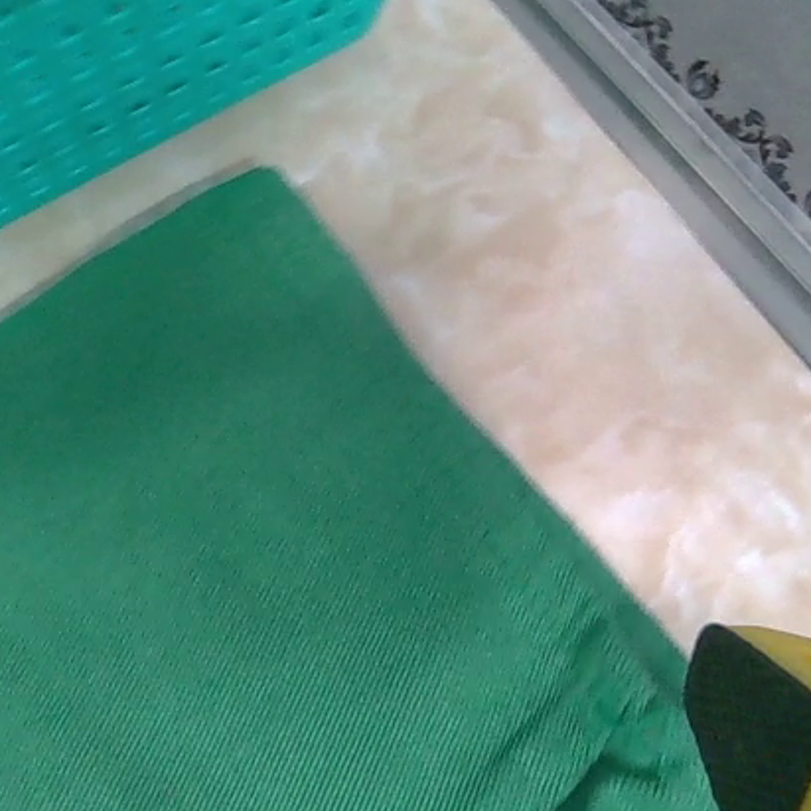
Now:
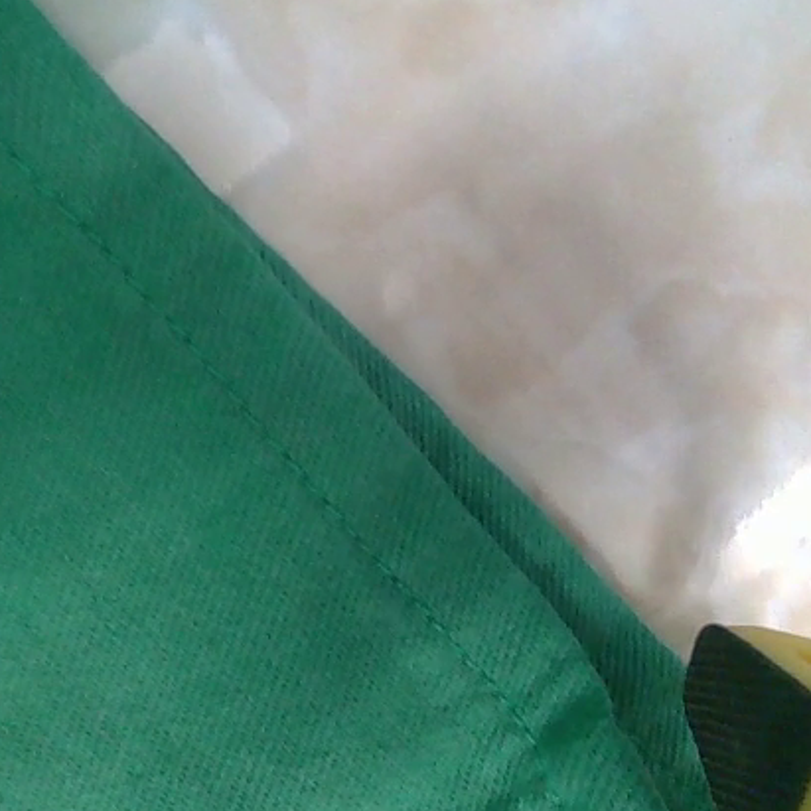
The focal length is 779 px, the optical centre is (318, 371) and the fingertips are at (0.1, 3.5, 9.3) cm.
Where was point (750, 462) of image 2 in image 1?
[691, 515]
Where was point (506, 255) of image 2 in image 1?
[553, 395]
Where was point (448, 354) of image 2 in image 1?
[523, 438]
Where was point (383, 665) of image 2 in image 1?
[485, 597]
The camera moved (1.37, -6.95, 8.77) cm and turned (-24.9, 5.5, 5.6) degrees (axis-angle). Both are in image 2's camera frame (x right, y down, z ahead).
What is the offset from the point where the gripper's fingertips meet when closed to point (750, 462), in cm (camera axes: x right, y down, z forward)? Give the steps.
Same point in image 1: (691, 515)
Lens distortion: small
Without the rotation = (691, 515) rotated by (24.9, -5.5, -5.6) degrees = (605, 138)
Disparity in y = 138 - 462 = -324 px
Pixels from centre = 138 - 371 = -233 px
Depth = (focal length * move down - pixels from centre * move ahead) / disparity = (779 * (-6.95) - (-233) * 8.77) / (-324) = (-5414.05 - (-2043.41)) / (-324) = -3370.64 / (-324) = 10.4 cm
Right of the camera = (x - centre x) * depth / focal length = (750 - 318) * 10.4 / 779 = 5.8 cm
Down from the camera = (y - centre y) * depth / focal length = (462 - 371) * 10.4 / 779 = 1.2 cm
Offset = (right, down, depth) - fingertips = (5.8, 1.2, 10.4) - (0.1, 3.5, 9.3) = (5.7, -2.3, 1.1) cm
Would closing now pinch that exact spot? no
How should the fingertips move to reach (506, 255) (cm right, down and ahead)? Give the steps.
Same point in image 1: (553, 395)
Lens distortion: small
Without the rotation = (553, 395) rotated by (24.9, -5.5, -5.6) degrees = (474, 20)
Disparity in y = 20 - 255 = -235 px
Pixels from centre = 20 - 371 = -351 px
Depth = (focal length * move down - pixels from centre * move ahead) / disparity = (779 * (-6.95) - (-351) * 8.77) / (-235) = (-5414.05 - (-3078.27)) / (-235) = -2335.78 / (-235) = 9.9 cm
Right of the camera = (x - centre x) * depth / focal length = (506 - 318) * 9.9 / 779 = 2.4 cm
Down from the camera = (y - centre y) * depth / focal length = (255 - 371) * 9.9 / 779 = -1.5 cm
Offset = (right, down, depth) - fingertips = (2.4, -1.5, 9.9) - (0.1, 3.5, 9.3) = (2.3, -5.0, 0.6) cm
Would closing now pinch that exact spot? no
